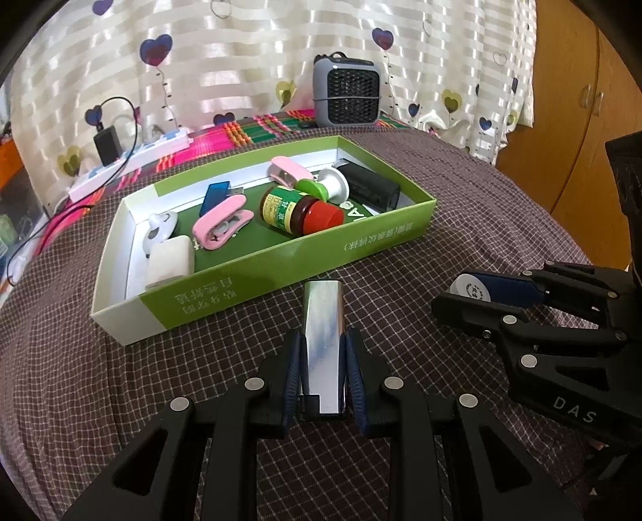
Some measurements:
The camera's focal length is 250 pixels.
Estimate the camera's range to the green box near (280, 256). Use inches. 5.1 in.
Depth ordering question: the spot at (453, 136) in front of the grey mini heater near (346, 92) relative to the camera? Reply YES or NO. NO.
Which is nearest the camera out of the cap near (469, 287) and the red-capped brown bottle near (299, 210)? The cap.
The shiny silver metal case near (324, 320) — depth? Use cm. 12.4 cm.
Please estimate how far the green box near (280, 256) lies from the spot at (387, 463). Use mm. 120 mm.
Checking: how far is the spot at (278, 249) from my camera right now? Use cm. 12.5 cm.
